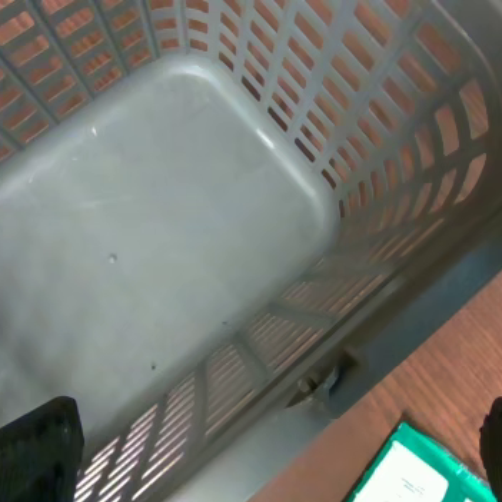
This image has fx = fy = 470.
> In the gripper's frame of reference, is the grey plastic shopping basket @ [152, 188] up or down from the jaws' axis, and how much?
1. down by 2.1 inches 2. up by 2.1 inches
1
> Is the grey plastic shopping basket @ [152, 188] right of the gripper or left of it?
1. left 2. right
1
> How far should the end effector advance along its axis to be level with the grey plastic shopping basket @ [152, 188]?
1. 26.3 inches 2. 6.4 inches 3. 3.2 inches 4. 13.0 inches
4
